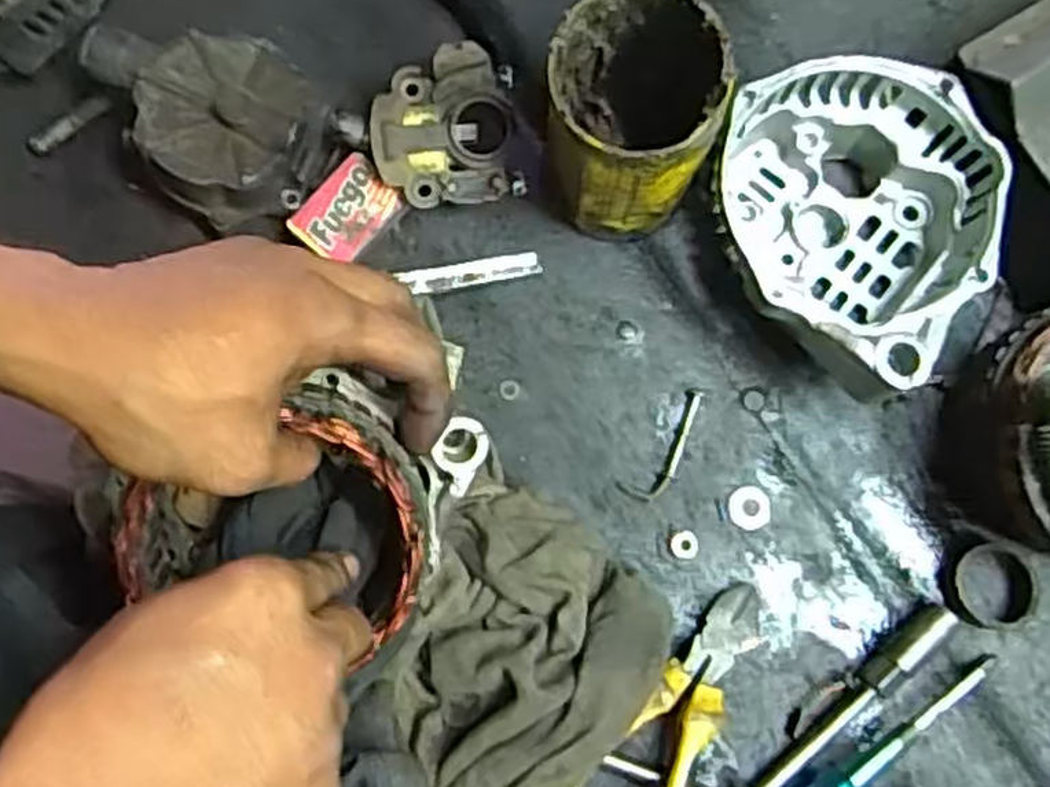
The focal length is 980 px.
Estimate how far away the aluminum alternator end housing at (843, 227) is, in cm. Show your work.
Edge pixels: (861, 56), (861, 398)
True size ~ 15.9 cm
Size in pixels = 398 - 56 = 342 px
Depth = focal length * true size / size in pixels = 980 * 15.9 / 342 = 45.6 cm
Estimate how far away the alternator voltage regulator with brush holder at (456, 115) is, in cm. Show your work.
Edge pixels: (446, 42), (446, 205)
True size ~ 8.1 cm
Size in pixels = 205 - 42 = 163 px
Depth = focal length * true size / size in pixels = 980 * 8.1 / 163 = 48.7 cm
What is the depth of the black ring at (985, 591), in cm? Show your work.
Edge pixels: (942, 586), (1040, 586)
True size ~ 4.5 cm
Size in pixels = 1040 - 942 = 98 px
Depth = focal length * true size / size in pixels = 980 * 4.5 / 98 = 45.0 cm
